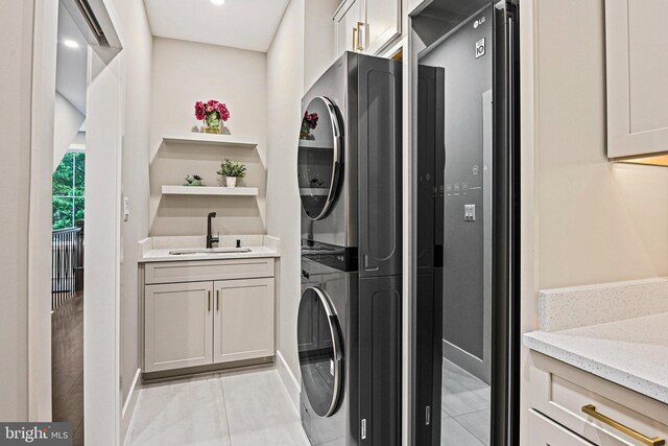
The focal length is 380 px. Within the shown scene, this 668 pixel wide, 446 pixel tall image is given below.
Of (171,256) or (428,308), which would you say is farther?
(171,256)

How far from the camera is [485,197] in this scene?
3.58 ft

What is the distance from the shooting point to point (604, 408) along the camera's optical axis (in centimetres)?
79

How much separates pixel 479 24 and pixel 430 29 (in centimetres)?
37

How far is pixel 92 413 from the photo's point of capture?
1.79 metres

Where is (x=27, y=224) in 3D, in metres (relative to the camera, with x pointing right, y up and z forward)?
(-0.71, 0.00, 0.87)

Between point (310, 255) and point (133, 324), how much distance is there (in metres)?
1.31

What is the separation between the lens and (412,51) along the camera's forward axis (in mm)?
1449

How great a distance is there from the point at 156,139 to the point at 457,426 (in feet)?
10.3

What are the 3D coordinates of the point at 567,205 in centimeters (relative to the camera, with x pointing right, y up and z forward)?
(63, 5, 102)

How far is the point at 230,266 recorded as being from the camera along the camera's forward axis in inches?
115

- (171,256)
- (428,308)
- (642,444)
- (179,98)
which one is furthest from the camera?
(179,98)

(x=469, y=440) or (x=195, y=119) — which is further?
(x=195, y=119)

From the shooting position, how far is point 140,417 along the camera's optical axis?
2.29 metres

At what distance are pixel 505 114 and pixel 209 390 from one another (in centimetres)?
259

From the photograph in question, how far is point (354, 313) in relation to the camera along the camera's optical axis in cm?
149

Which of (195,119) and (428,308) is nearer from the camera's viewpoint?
(428,308)

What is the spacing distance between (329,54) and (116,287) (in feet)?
5.94

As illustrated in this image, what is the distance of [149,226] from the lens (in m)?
3.22

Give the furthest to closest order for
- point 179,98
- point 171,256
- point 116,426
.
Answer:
1. point 179,98
2. point 171,256
3. point 116,426

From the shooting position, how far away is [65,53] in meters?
2.99

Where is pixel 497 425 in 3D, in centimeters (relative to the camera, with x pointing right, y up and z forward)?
(46, -58, 107)

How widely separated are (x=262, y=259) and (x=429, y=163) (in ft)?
6.38
